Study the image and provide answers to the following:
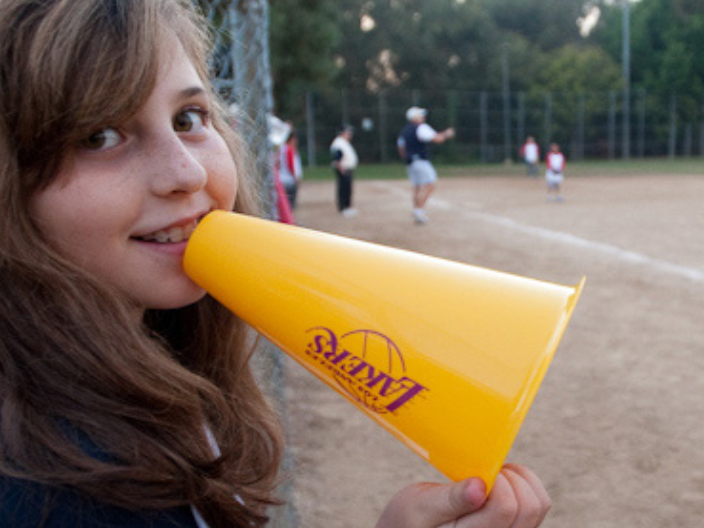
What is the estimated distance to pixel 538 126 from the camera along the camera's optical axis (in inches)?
1349

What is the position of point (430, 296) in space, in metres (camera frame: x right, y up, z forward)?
(0.10, -0.04, 1.01)

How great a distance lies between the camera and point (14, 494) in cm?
88

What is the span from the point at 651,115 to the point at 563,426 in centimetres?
3341

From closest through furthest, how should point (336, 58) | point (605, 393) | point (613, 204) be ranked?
point (605, 393)
point (613, 204)
point (336, 58)

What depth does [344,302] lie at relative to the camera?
3.43ft

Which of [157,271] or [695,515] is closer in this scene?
[157,271]

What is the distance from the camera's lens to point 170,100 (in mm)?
1102

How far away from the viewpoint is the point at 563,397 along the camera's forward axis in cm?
508

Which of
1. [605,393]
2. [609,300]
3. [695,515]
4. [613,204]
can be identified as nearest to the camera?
[695,515]

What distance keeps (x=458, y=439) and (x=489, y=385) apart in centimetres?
8

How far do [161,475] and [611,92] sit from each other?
37983 millimetres

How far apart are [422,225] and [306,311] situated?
40.5ft

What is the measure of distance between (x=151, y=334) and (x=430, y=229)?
11.7 meters

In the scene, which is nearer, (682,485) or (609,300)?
(682,485)

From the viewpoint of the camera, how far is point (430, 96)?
3541 cm

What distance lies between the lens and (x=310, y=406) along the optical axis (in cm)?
540

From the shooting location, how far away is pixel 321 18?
19.6 metres

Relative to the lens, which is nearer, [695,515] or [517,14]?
[695,515]

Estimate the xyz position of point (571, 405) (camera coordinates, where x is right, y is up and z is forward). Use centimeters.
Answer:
(138, -89, 494)

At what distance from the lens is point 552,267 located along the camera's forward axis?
9091 millimetres

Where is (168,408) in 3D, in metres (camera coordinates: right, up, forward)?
(-0.21, -0.17, 1.03)

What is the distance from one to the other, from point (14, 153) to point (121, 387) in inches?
11.1
